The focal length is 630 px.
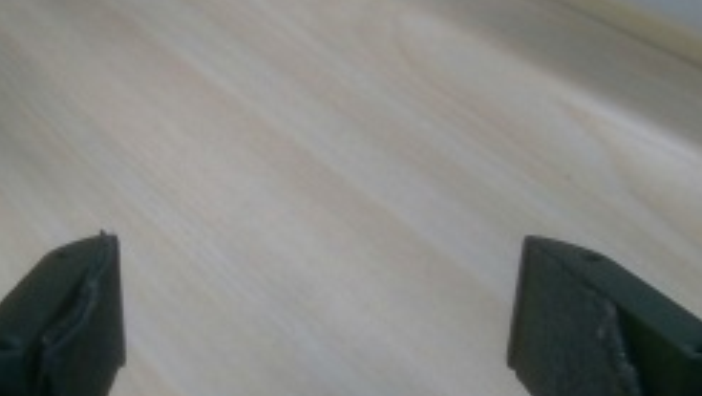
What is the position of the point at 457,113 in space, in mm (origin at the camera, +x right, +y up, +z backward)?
(34, 27, -213)

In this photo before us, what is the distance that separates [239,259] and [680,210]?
12.6cm

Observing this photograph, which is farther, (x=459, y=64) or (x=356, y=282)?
(x=459, y=64)

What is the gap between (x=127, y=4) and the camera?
248mm

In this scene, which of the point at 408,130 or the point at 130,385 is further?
the point at 408,130

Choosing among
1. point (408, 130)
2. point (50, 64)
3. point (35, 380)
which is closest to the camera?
point (35, 380)

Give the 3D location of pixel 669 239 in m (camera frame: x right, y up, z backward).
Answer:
(0.087, -0.012, -0.186)

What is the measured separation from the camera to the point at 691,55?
0.222 meters

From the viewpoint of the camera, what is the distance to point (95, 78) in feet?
0.735

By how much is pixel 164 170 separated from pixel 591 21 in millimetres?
158

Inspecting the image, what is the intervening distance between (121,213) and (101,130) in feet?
0.124

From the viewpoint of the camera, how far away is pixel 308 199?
0.193 meters

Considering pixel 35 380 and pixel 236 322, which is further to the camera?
pixel 236 322

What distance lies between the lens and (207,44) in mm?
234

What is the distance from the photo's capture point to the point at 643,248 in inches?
7.24

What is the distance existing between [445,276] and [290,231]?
4.6cm

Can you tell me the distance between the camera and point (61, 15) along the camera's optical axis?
0.245m

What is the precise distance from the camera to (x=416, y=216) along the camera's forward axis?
190 millimetres

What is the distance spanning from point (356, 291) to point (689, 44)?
137 millimetres

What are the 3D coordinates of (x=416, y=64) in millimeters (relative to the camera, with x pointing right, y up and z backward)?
(22, 46, -226)

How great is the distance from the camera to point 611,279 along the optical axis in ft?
0.288

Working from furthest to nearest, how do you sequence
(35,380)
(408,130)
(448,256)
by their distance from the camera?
(408,130), (448,256), (35,380)
